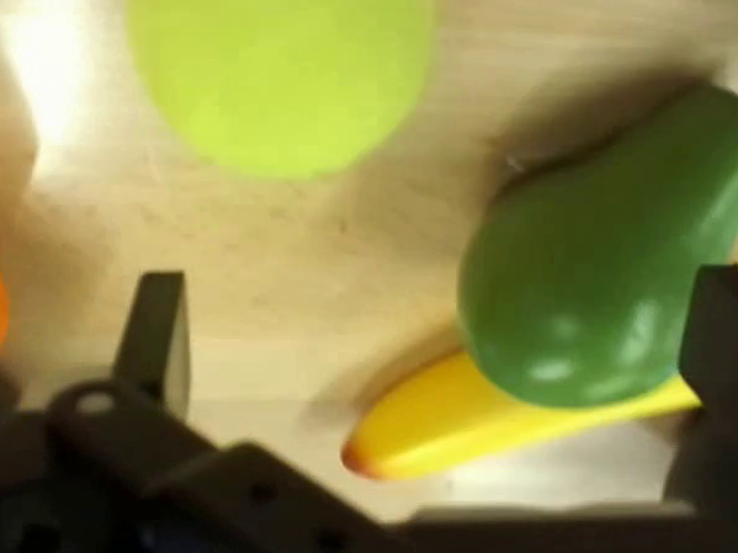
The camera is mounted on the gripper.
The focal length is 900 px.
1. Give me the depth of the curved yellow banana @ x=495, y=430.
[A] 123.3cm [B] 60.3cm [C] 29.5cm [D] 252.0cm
C
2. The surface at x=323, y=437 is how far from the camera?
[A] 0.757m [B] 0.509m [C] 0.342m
C
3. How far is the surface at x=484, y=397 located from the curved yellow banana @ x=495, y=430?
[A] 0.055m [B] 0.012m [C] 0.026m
B
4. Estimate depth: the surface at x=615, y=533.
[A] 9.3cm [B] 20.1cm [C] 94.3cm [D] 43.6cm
A
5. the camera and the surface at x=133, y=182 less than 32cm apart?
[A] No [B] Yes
B
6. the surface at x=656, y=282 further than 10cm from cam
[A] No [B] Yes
B
